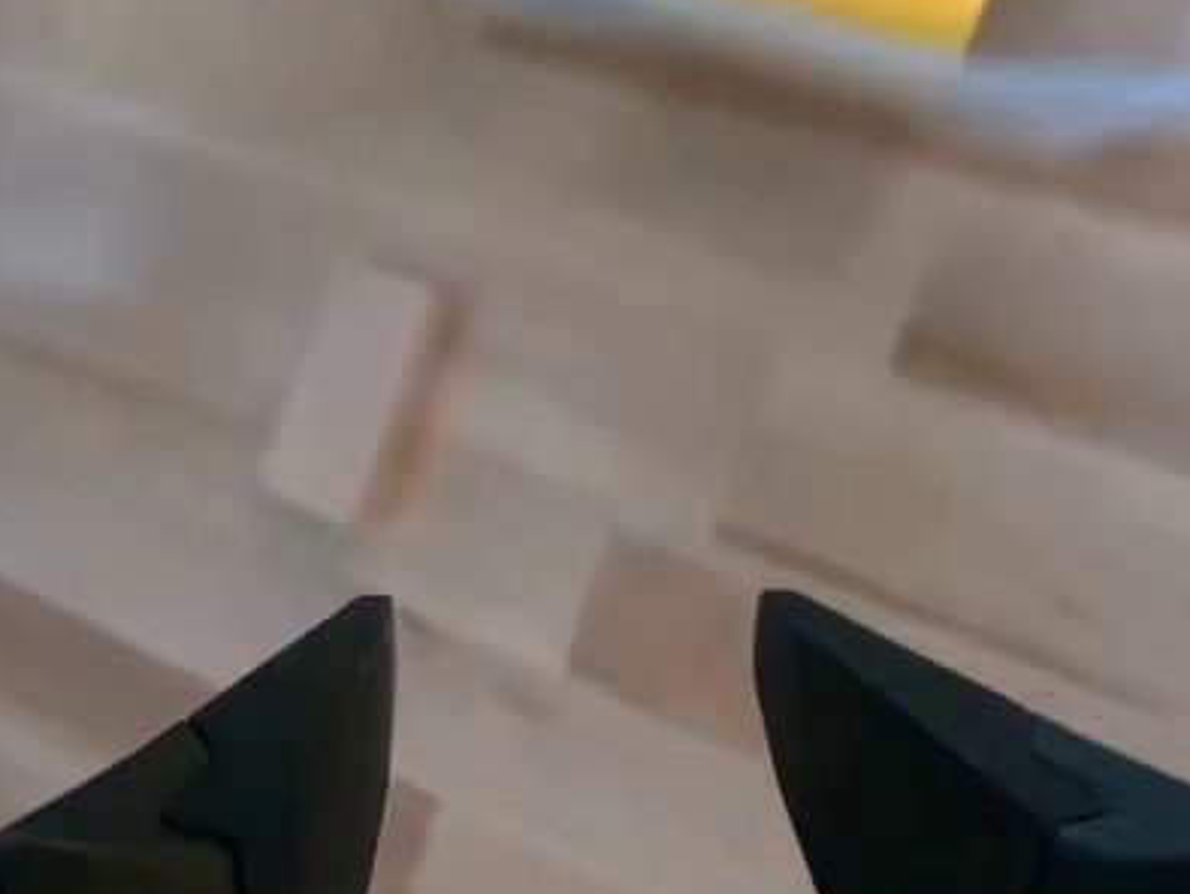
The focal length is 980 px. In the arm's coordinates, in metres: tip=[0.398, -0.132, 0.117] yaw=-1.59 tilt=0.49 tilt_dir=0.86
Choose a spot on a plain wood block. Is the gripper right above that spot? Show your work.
Plain wood block: pixel (345, 397)
Where the gripper would land: (744, 521)
Gap right in the picture ≈ -0.092 m
Gap up in the picture ≈ 0.028 m
Picture right, in the arm's axes = (cos(yaw), sin(yaw)) = (cos(-1.59), sin(-1.59)) = (-0.019, -1.000)
Picture up, in the arm's axes = (-sin(yaw), cos(yaw)) = (1.000, -0.019)
Move = gap right · picture right + gap up · picture up = -0.092 · (-0.019, -1.000) + 0.028 · (1.000, -0.019) = (0.030, 0.091) m
Target = tip + move = (0.398, -0.132) + (0.030, 0.091) = (0.428, -0.041) m
Length of the move = √(0.030² + 0.091²) = 0.096 m
Lined up (within 0.02 m)? 0.096 ≥ 0.02, so no
